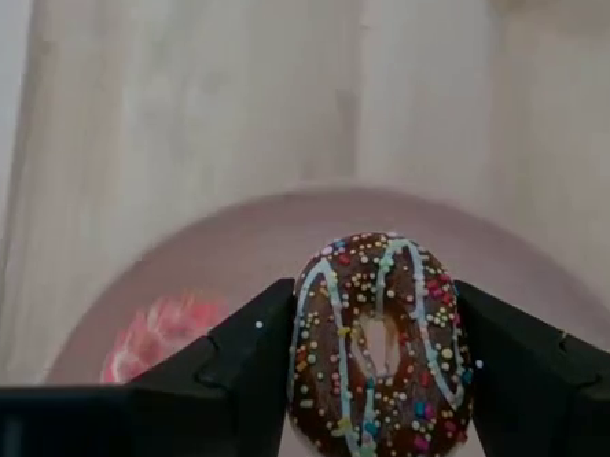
From the lens, point [110, 191] is about 168 mm away.
Point [66, 65] is at a depth of 179 mm.
Of point [122, 413] and point [346, 133], the one sitting further away is point [346, 133].
